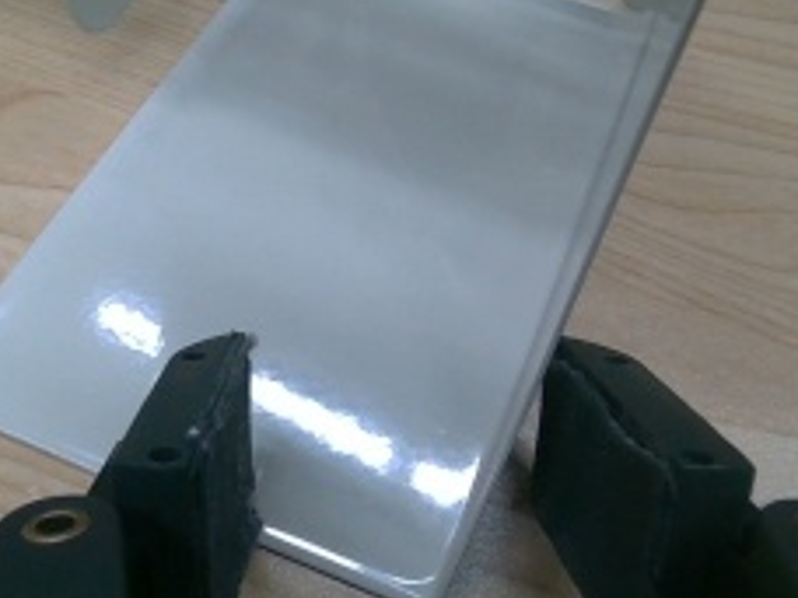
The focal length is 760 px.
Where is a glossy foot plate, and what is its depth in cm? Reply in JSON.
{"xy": [344, 201], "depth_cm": 13.6}
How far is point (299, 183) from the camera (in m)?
0.139
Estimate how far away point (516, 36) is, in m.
0.158
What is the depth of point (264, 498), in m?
0.109
